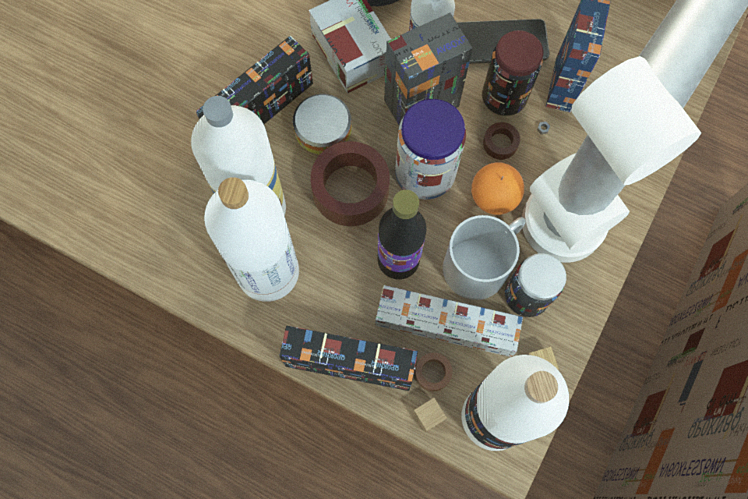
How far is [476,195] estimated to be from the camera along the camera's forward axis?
1123mm

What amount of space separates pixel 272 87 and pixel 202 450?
922 millimetres

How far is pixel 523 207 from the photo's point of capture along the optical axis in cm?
116.6

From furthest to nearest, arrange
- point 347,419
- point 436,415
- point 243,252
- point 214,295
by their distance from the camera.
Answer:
point 347,419
point 214,295
point 436,415
point 243,252

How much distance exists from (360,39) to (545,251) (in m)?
0.40

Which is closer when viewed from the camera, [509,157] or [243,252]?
[243,252]

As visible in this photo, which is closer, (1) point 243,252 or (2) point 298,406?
(1) point 243,252

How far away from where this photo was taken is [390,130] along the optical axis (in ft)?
3.94

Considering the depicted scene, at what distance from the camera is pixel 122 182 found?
1172mm

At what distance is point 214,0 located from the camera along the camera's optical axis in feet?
4.14

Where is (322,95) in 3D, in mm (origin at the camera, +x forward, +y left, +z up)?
(1177, 76, 225)

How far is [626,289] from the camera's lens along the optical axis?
1.85 meters

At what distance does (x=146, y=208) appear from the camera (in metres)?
1.16

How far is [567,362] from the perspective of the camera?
109.9cm

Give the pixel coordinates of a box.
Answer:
[271, 81]

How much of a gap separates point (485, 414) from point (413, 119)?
38.7cm

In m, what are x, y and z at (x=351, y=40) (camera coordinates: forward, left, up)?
(1.168, 0.032, 0.303)

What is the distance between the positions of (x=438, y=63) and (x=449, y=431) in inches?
19.06
